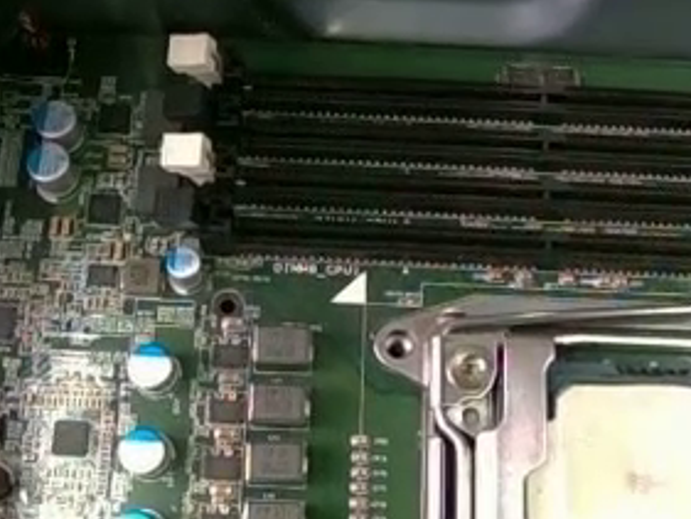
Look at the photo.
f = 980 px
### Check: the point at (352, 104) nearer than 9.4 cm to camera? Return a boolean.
False

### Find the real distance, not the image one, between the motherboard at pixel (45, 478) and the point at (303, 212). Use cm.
I get 6.8 cm.

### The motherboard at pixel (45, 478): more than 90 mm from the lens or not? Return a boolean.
True

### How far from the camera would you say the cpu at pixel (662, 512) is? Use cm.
Somewhere near 16.7 cm.

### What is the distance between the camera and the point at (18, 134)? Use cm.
It's about 19.1 cm away.

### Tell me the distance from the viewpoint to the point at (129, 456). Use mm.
166 mm or so.

